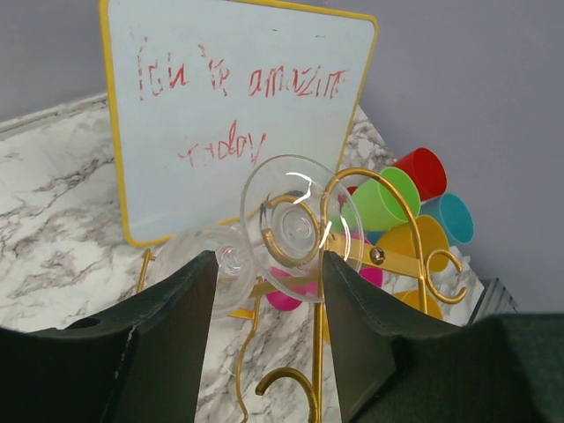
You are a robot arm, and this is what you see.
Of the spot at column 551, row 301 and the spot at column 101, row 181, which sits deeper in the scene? The spot at column 551, row 301
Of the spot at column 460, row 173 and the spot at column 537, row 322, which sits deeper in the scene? The spot at column 460, row 173
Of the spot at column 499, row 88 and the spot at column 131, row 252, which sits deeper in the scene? The spot at column 499, row 88
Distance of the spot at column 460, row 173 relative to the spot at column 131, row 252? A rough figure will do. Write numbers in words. Sixty-eight centimetres
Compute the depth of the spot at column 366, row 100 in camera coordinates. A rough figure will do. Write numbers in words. Eighty-one centimetres
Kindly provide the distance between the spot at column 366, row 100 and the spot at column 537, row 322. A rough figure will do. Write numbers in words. Eighty-four centimetres
